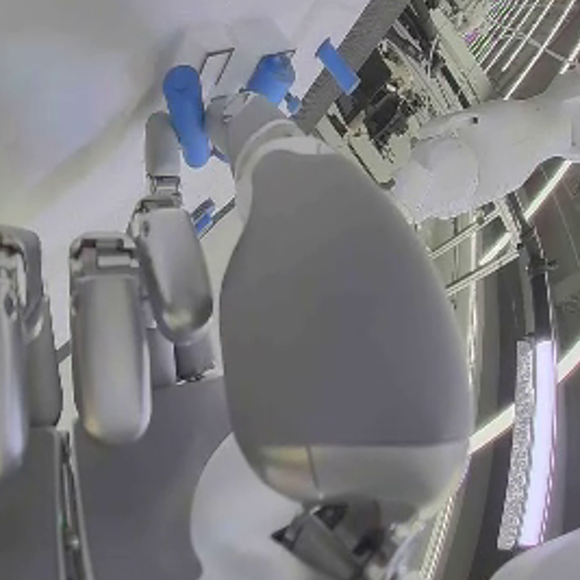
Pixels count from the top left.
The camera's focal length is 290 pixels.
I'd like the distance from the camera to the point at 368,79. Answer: The point at 368,79 sits about 1565 millimetres away.
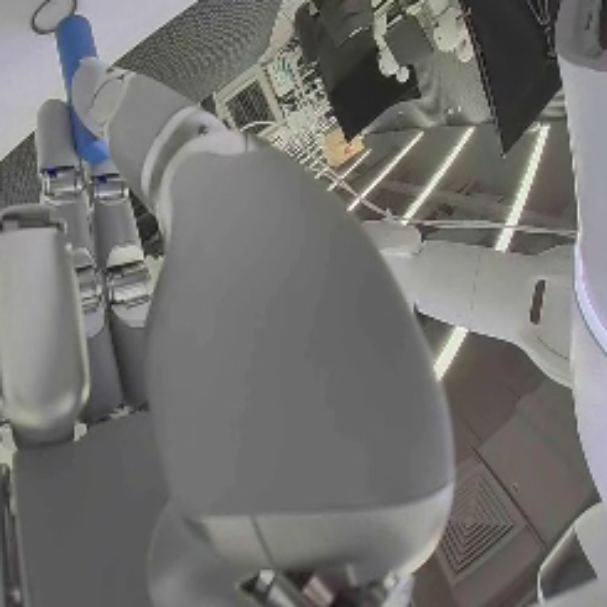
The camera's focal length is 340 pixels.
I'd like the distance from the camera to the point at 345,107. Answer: The point at 345,107 sits about 2744 millimetres away.
